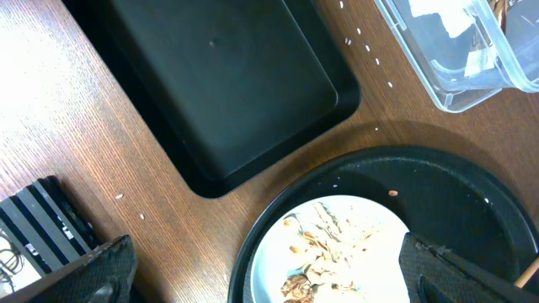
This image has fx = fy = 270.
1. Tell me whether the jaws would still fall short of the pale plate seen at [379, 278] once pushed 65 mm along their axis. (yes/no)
yes
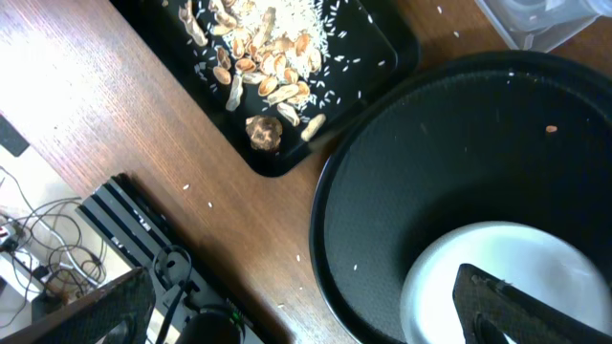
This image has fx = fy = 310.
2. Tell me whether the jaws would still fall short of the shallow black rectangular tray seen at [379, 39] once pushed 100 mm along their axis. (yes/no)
yes
